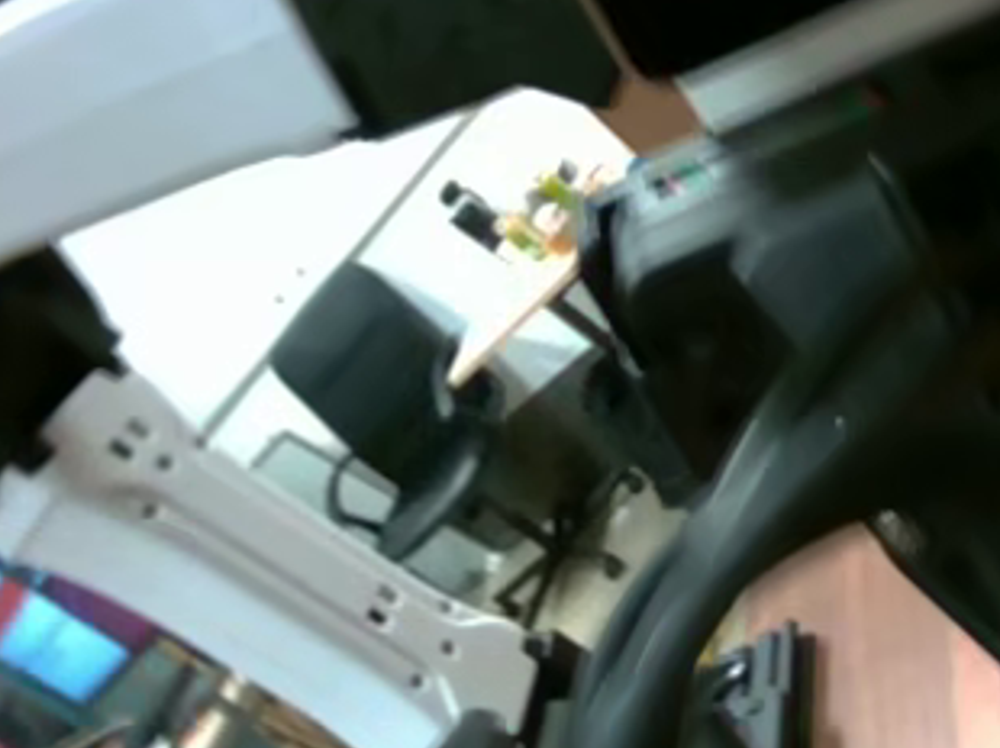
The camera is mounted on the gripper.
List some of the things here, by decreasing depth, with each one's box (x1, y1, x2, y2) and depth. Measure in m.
- black office chair: [271, 264, 623, 625], 2.766 m
- black bottle: [439, 181, 503, 251], 2.460 m

